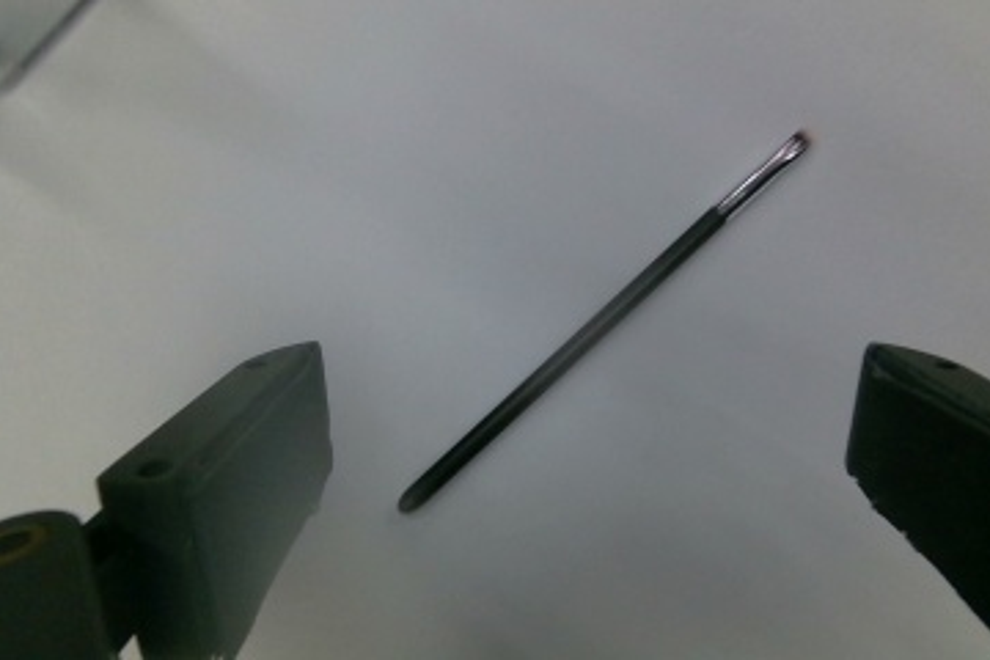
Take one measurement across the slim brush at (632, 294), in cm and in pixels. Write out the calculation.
Physical span ≈ 15.1 cm
Endpoints: (400, 510), (806, 134)
Span in pixels = √((806 − 400)² + (510 − 134)²) = 553 px
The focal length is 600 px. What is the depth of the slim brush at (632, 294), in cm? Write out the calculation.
Depth = focal length × physical span / span in pixels = 600 × 15.1 / 553 = 16.4 cm
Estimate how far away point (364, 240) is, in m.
0.17
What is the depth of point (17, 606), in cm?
5.1
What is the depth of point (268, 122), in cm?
17.4
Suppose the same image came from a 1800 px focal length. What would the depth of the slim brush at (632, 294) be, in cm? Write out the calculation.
Depth = focal length × physical span / span in pixels = 1800 × 15.1 / 553 = 49.2 cm
